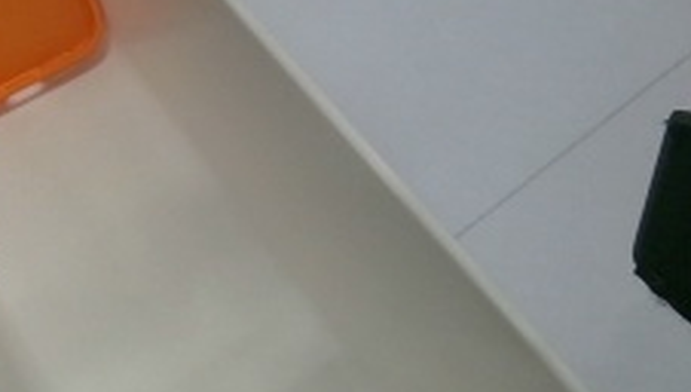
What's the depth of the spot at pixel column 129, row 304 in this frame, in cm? 20.7 centimeters.
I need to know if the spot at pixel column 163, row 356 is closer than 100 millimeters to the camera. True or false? False.
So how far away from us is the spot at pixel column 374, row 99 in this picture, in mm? 260 millimeters.
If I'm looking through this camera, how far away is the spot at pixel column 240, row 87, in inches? 7.0 inches.
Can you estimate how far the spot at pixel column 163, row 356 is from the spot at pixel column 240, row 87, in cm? 8.8 centimeters.
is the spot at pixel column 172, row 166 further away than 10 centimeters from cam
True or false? True.
